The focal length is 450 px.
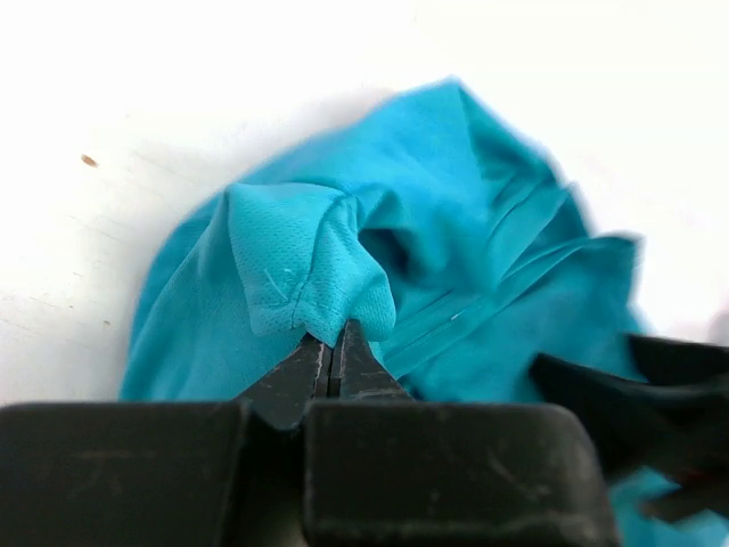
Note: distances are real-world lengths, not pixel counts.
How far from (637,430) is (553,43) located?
0.27 metres

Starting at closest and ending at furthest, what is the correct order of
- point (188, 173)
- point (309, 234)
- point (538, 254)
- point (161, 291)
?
point (309, 234)
point (161, 291)
point (188, 173)
point (538, 254)

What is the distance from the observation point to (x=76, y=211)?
0.700ft

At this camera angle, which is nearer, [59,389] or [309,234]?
[309,234]

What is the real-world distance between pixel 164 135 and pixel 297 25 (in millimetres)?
102

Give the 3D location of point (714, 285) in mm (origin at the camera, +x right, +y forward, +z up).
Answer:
(295, 363, -6)

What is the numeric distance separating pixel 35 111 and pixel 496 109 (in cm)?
26.6

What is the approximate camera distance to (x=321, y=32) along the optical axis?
26.3cm

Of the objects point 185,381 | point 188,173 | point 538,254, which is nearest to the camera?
point 185,381

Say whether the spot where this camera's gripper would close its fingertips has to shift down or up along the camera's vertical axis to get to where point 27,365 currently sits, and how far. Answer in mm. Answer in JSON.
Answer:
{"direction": "down", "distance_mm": 23}

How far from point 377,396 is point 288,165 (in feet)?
0.44

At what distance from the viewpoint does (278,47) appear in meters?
0.25

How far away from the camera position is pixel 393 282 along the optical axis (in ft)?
0.75

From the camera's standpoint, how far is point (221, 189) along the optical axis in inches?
9.35

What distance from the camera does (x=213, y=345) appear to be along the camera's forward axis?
16.8 centimetres

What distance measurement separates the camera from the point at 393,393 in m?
0.08

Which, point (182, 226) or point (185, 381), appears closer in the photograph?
point (185, 381)

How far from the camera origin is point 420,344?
23.8 cm

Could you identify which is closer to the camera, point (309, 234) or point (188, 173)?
point (309, 234)

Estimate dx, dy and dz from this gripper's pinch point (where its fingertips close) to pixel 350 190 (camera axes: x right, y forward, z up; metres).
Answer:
(0.003, 0.019, 0.049)

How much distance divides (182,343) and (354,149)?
0.11m

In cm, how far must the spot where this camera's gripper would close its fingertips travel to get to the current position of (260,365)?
2.9

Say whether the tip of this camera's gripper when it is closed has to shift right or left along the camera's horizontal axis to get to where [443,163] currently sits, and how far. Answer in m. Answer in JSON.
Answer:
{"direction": "right", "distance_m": 0.047}

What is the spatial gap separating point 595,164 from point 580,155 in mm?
15

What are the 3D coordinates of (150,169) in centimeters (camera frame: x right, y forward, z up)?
(-10.4, 22.6, 5.5)

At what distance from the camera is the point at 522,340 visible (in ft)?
0.84

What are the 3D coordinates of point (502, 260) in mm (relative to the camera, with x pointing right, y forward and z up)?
(80, 243, 9)
